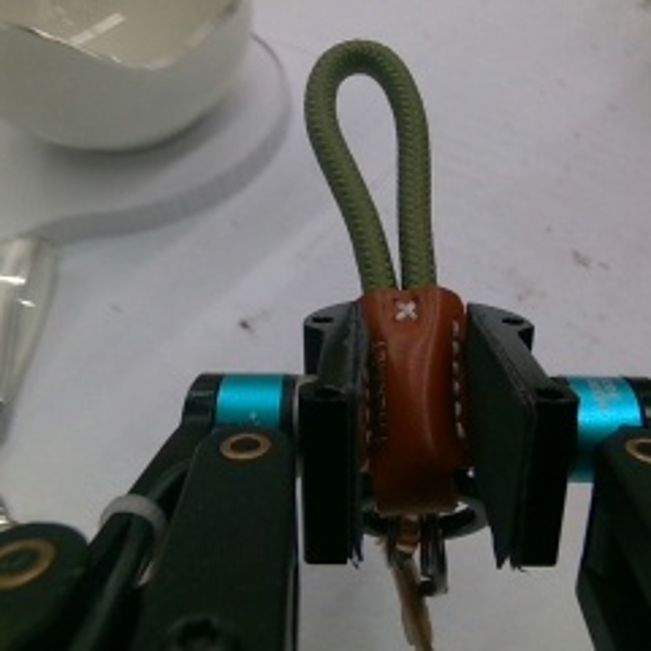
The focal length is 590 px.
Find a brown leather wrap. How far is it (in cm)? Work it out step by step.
Pixel: (413, 419)
Opposite edges: (411, 292), (416, 511)
Size in pixels = √((416 - 411)² + (511 - 292)²) = 219 px
Physical size ≈ 3.5 cm
Distance = focal length · physical size / size in pixels = 590 · 3.5 / 219 = 9.4 cm
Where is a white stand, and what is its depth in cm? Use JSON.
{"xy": [61, 196], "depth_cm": 26.8}
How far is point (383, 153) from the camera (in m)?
0.296
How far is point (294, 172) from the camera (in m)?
0.291
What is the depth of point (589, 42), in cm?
34.5
